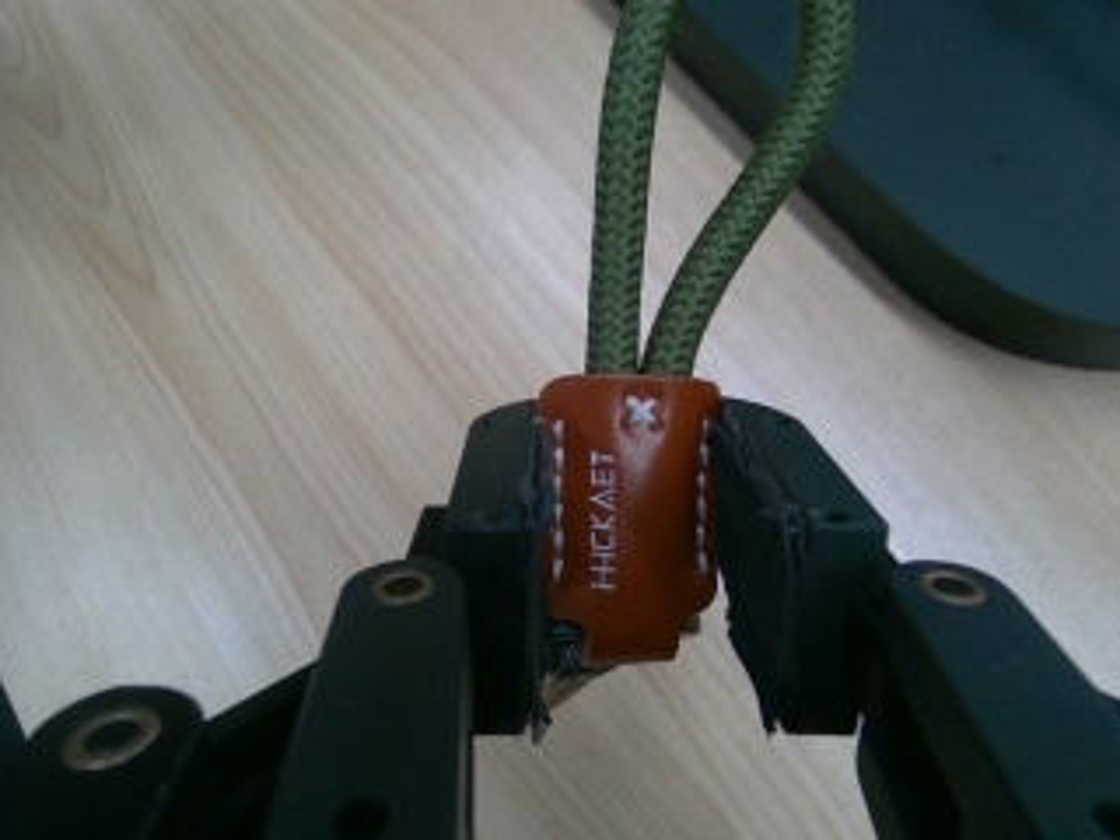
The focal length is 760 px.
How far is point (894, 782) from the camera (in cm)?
6.8
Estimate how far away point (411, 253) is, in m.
0.25
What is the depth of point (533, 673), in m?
0.08
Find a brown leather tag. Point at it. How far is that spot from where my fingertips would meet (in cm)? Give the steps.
Where the fingertips would meet: pixel (625, 463), depth ≈ 11.2 cm
Brown leather tag: pixel (631, 568), depth ≈ 9.5 cm
Ahead = object depth − fingertip depth = 9.5 − 11.2 = -1.7 cm
Right of the fingertips ≈ -0.1 cm
Down from the fingertips ≈ 1.2 cm
Distance = √(ahead² + right² + down²) = √((-1.7)² + (-0.1)² + 1.2²) = 2.1 cm
